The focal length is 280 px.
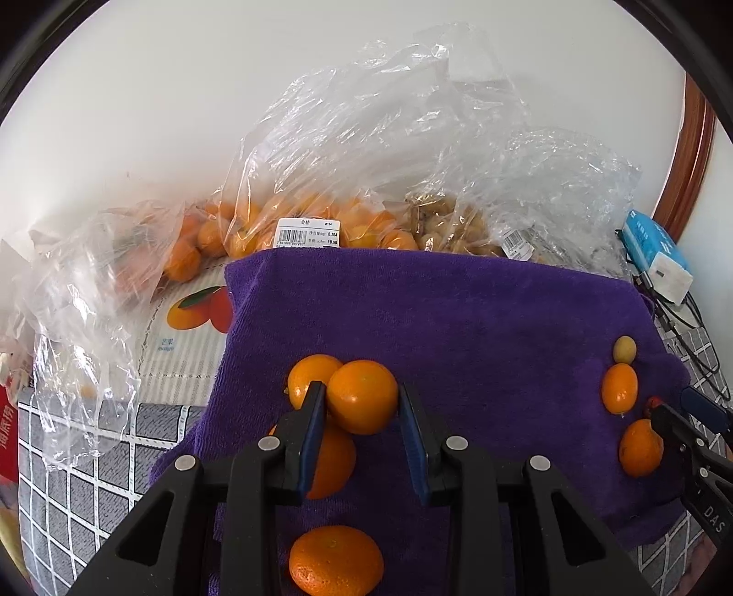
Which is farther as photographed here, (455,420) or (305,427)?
(455,420)

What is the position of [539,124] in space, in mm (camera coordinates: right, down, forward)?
(186, -204, 199)

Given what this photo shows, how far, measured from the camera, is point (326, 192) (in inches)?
8.88

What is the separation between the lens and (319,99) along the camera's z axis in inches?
7.03

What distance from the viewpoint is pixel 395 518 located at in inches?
4.48

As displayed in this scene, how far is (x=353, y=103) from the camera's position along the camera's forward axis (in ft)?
0.61

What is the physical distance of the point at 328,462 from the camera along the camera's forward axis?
0.353 feet

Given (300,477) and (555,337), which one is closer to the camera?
(300,477)

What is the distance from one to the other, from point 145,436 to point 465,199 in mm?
305

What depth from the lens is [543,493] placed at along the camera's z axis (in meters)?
0.05

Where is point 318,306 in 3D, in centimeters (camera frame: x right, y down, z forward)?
(-2.8, -0.8, 17.9)

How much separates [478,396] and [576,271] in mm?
139

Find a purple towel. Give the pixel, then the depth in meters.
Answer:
[458,321], 0.189 meters

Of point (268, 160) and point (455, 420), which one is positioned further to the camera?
point (268, 160)

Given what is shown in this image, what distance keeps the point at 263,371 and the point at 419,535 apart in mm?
119

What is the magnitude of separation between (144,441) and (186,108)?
0.31m

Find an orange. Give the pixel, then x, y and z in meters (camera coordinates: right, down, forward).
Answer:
(361, 404), at (0.000, 0.031, 0.099)

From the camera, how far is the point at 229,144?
0.23 metres

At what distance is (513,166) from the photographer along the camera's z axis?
0.21 meters
